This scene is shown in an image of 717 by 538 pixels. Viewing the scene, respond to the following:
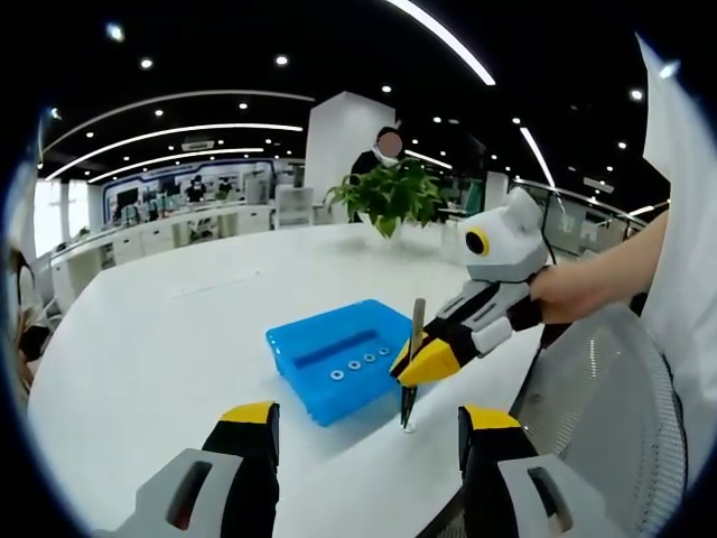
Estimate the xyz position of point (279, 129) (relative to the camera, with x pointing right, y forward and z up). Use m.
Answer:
(-1.949, 3.854, 3.441)

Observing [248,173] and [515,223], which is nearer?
[515,223]

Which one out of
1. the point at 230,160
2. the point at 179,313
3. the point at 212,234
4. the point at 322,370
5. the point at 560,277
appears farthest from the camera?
the point at 230,160

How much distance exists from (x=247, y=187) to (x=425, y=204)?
9.905 ft

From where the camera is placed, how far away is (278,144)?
4.170 metres

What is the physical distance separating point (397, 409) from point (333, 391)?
0.084 meters

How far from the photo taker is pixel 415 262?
73.4 cm

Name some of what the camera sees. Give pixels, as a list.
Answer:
- long ceiling light strip [457, 45]

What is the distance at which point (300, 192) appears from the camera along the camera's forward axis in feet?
8.674

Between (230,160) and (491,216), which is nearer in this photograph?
(491,216)

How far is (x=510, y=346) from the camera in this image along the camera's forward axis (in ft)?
1.129

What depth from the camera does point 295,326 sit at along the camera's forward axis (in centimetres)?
27.1

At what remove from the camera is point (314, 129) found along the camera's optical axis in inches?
115.72

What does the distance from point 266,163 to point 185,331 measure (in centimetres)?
524.9

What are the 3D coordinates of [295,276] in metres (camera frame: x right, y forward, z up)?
(-0.187, 0.556, 0.039)

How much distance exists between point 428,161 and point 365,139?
2041 mm

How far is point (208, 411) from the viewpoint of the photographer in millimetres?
187

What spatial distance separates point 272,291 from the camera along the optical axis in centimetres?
46.8
